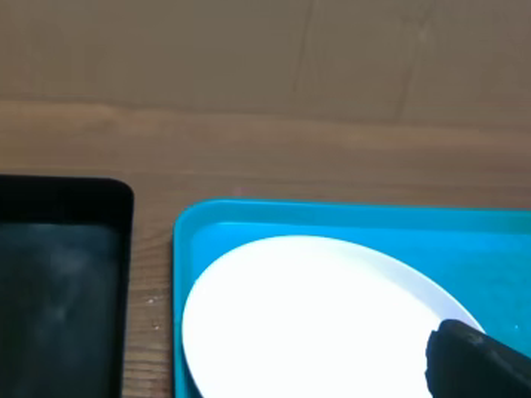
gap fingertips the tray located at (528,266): 40 centimetres.
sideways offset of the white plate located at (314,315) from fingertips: Right by 8 centimetres.
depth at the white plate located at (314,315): 32 centimetres.
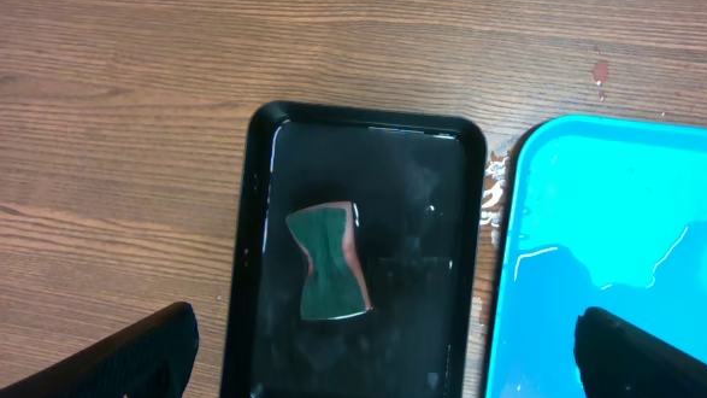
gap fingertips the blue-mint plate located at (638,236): 31 centimetres.
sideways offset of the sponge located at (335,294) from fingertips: Left by 4 centimetres.
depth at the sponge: 31 centimetres.
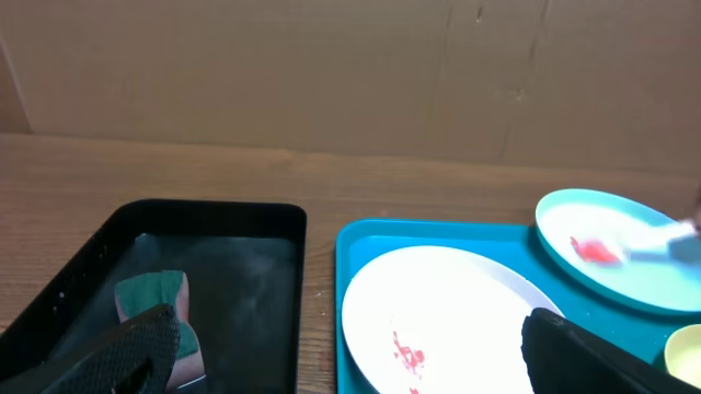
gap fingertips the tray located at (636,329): 35 centimetres.
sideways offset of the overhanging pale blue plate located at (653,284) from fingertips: Right by 31 centimetres.
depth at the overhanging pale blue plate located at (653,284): 37 centimetres.
